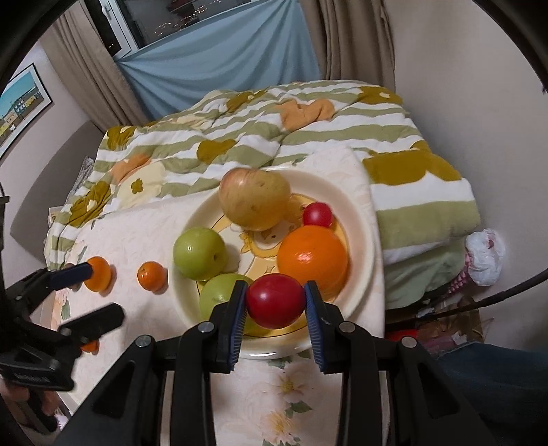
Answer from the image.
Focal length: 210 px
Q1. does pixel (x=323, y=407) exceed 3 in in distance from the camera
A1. Yep

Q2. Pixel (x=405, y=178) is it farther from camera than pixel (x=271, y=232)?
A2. Yep

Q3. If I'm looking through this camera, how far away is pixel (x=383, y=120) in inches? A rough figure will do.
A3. About 22 in

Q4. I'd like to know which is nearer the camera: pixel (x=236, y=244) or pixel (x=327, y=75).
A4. Pixel (x=236, y=244)

